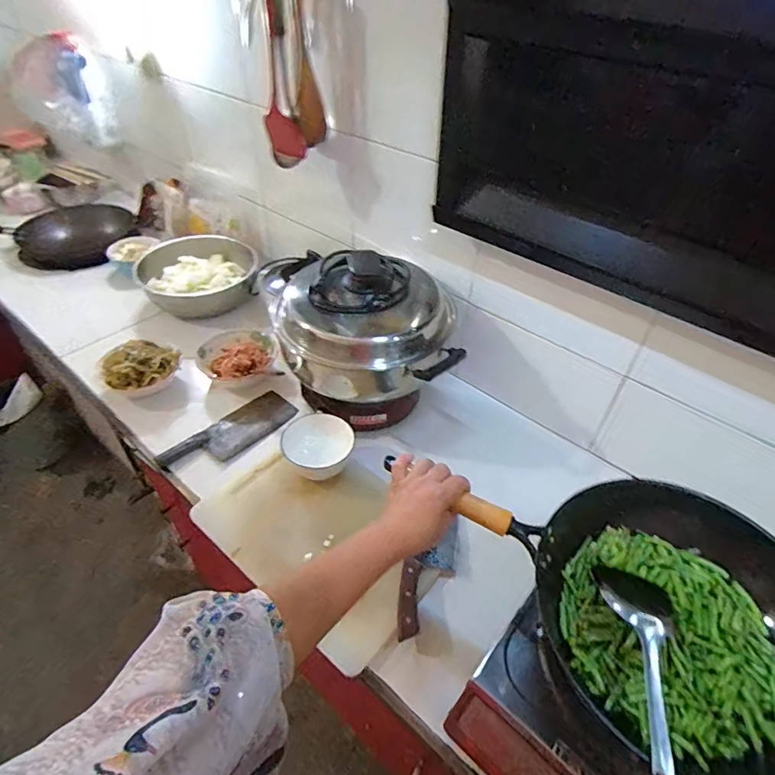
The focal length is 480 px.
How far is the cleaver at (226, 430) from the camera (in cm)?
100.4
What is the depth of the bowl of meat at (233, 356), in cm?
112.0
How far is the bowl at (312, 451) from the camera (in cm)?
91.7
